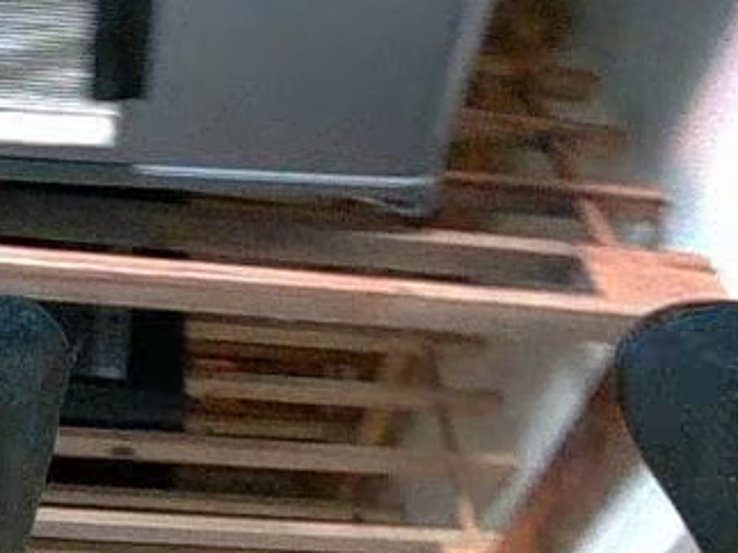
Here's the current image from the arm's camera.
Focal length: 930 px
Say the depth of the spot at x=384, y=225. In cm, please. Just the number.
30.0
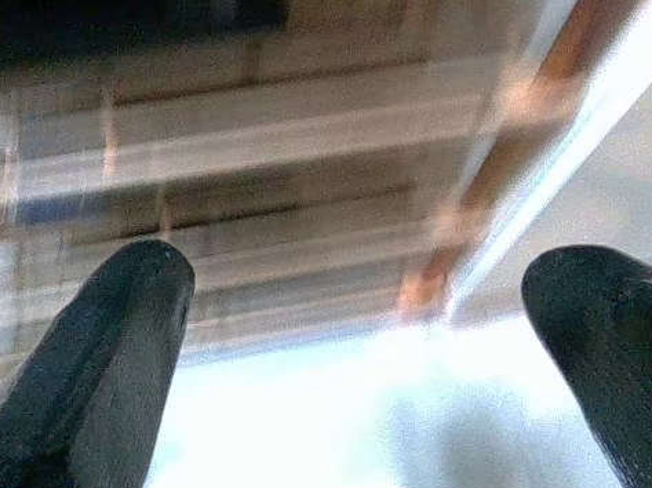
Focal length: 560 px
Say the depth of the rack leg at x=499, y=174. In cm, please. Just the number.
46.3
